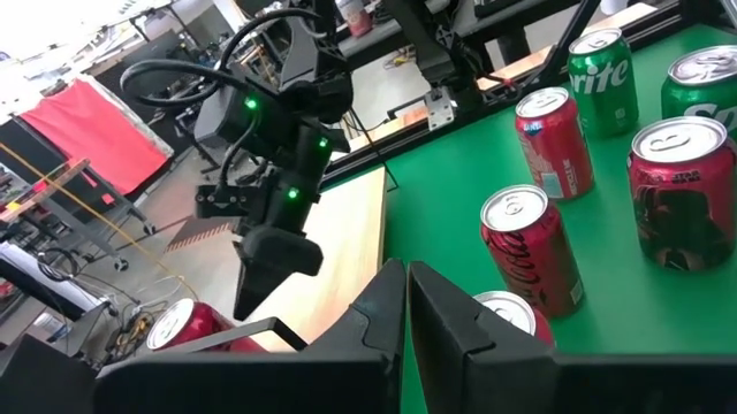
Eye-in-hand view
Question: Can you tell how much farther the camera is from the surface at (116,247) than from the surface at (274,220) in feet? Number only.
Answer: 12.0

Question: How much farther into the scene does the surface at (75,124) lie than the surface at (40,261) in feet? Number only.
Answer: 5.9

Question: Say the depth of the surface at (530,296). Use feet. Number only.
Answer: 1.1

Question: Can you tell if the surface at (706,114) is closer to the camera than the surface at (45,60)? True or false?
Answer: true

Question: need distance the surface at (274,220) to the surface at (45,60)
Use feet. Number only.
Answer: 19.7

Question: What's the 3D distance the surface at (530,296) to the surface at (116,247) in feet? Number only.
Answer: 15.5

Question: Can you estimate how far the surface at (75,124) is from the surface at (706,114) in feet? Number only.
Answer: 19.1

